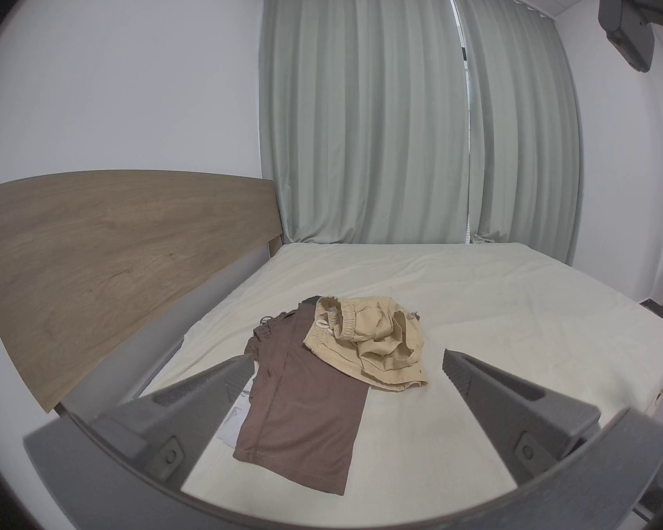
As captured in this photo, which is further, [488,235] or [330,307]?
[488,235]

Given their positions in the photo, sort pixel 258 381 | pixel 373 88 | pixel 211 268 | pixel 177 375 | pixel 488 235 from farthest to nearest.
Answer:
1. pixel 488 235
2. pixel 373 88
3. pixel 211 268
4. pixel 177 375
5. pixel 258 381

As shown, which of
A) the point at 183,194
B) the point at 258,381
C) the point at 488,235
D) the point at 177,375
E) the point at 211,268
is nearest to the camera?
the point at 258,381

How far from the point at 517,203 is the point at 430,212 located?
32.60 inches

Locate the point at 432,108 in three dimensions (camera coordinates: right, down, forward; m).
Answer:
(0.694, -1.089, 1.079)

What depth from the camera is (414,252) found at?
121.7 centimetres

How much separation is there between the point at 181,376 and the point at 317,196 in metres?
1.298

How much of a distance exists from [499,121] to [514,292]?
4.319ft

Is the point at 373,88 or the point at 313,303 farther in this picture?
the point at 373,88

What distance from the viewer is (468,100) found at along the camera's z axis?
101.3cm

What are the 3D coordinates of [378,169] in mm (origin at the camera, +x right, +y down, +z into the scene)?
(321, -656, 1287)

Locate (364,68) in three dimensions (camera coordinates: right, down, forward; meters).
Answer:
(0.201, -1.326, 1.006)

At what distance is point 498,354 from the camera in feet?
1.294

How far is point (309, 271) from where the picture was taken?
38.32 inches

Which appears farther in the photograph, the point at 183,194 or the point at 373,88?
the point at 373,88

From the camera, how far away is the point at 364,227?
1.473m

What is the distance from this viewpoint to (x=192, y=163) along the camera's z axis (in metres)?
0.649

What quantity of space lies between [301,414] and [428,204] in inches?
57.59

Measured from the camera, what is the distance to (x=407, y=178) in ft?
4.176

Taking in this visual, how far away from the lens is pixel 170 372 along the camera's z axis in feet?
1.233

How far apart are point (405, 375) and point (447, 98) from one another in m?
1.700

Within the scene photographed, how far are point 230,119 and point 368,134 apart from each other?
0.883 meters

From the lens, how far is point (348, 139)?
4.084 feet
